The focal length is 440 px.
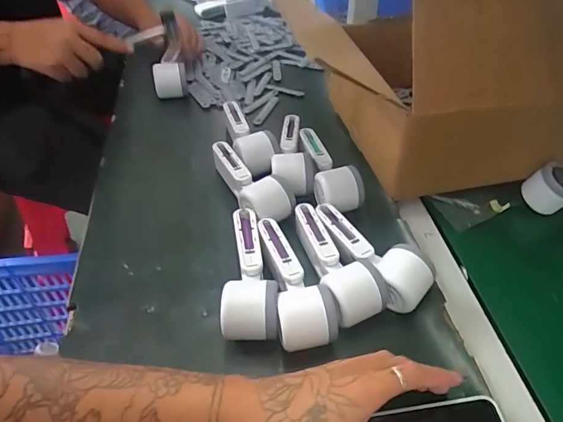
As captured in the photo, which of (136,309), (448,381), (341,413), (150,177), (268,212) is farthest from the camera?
(150,177)

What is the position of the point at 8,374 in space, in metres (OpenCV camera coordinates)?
(-0.208, 0.125, 0.352)

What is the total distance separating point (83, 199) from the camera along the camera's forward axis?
87.0cm

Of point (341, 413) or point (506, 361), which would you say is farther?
point (506, 361)

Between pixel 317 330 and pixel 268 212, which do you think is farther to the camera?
pixel 268 212

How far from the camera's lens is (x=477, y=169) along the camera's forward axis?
0.665 m

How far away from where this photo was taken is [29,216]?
1.501 m

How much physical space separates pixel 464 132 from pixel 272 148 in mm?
266

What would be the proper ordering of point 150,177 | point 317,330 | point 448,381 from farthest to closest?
point 150,177 → point 317,330 → point 448,381

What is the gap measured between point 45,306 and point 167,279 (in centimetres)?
68.0

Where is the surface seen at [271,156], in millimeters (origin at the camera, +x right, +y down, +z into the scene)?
(-13, -75, 608)

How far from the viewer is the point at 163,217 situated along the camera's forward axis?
0.591 meters

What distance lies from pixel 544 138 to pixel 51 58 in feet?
2.439

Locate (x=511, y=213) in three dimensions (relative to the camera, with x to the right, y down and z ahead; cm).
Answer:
(31.8, 0.4, 58.5)

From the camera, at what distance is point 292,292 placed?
44.0 centimetres

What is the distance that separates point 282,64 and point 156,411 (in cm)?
73.9

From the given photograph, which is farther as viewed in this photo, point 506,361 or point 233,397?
point 506,361

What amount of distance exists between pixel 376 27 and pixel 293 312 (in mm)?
487

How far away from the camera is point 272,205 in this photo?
542mm

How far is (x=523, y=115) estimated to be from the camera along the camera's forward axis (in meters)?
0.580

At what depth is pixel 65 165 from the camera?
2.809 ft

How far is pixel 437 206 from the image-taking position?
22.68 inches

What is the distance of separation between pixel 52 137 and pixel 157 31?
11.42 inches
